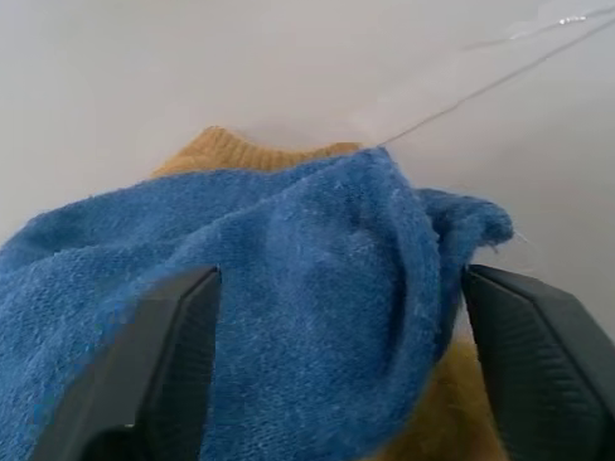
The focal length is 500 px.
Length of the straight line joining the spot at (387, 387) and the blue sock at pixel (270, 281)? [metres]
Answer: 0.042
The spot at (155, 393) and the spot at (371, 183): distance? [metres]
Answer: 0.075
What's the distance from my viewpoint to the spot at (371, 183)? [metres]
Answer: 0.121
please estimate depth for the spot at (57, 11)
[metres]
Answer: 0.382
